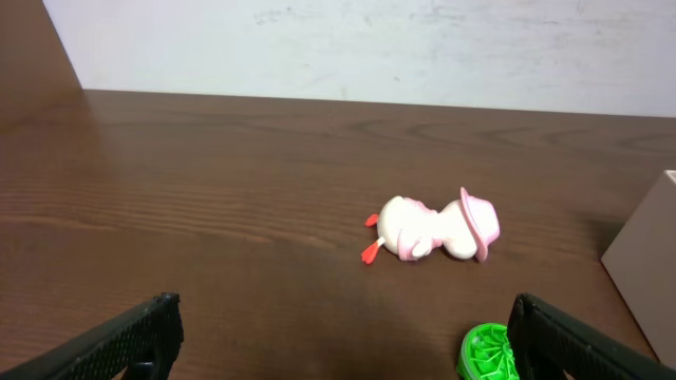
If the photo were rotated 180 degrees, which side would the green round toy @ (487, 357) end up on, left or right?
Left
If the green round toy @ (487, 357) switched sides relative to the gripper, would it end up on the camera's left?
Yes
